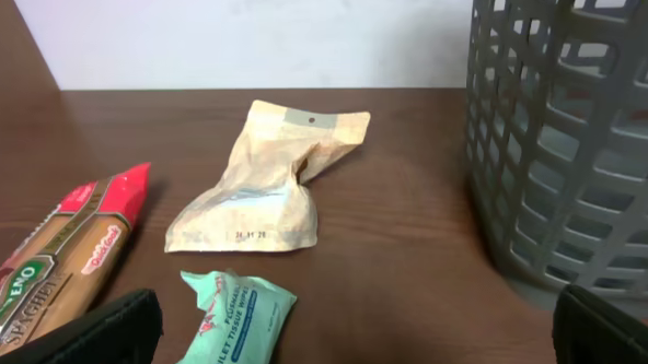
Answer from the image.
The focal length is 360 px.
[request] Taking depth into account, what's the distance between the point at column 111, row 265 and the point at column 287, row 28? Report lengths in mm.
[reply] 427 millimeters
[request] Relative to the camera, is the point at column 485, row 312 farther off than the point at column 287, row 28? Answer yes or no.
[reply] no
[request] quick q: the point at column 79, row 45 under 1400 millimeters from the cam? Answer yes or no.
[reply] yes
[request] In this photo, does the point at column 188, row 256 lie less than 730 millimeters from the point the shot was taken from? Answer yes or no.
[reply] yes
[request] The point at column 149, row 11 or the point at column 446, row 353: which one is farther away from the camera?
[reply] the point at column 149, row 11
